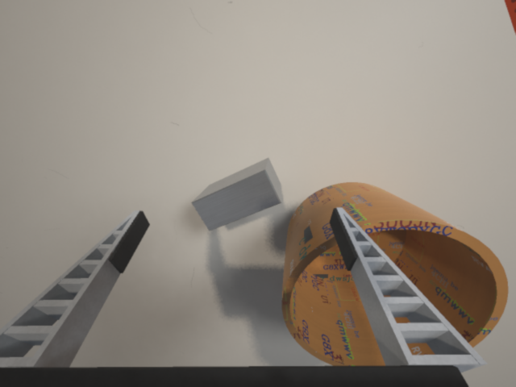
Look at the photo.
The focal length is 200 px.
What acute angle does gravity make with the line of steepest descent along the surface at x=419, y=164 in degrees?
90
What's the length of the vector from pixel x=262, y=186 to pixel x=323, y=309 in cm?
11.0
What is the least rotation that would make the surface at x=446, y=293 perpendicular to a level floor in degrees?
4
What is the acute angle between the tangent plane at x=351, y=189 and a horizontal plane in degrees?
85
